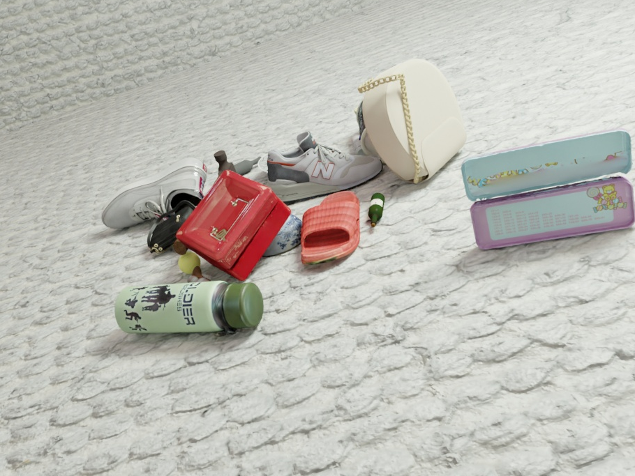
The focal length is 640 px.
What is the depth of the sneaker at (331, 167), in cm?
127.6
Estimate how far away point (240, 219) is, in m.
1.047
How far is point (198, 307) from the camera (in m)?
0.931
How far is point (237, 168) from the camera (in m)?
1.505
